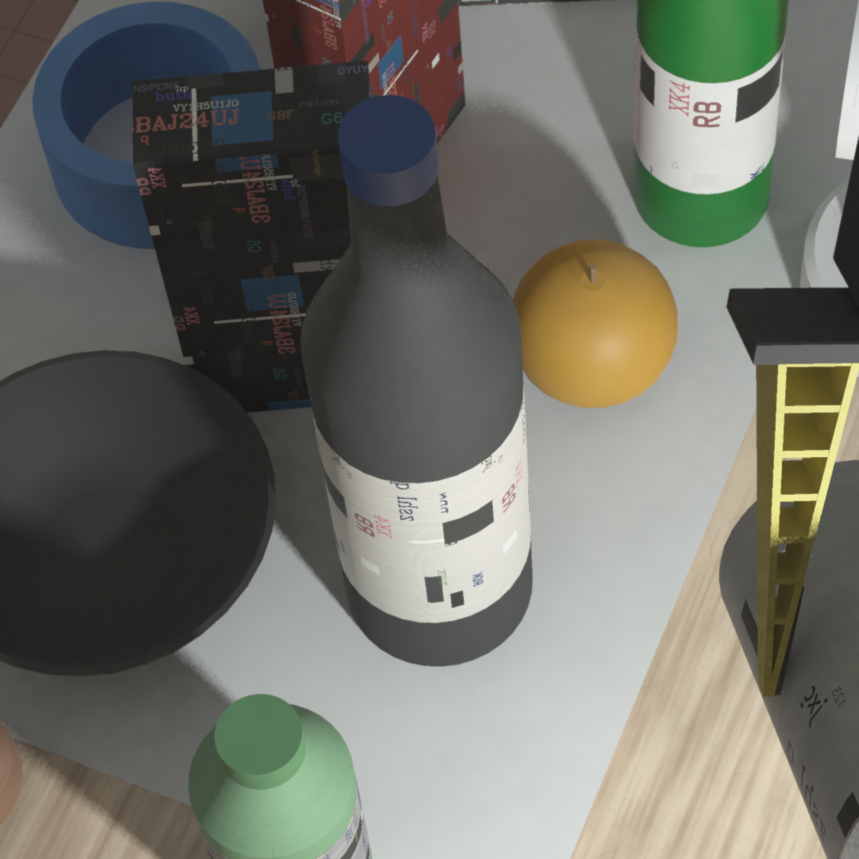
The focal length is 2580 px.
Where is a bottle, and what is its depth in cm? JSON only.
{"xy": [277, 786], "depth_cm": 88.1}
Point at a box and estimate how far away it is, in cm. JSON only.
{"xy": [246, 214], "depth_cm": 96.9}
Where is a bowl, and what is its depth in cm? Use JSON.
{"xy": [123, 510], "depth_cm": 106.8}
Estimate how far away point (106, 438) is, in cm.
107.6
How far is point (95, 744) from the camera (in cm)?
102.0
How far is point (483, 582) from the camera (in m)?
0.977
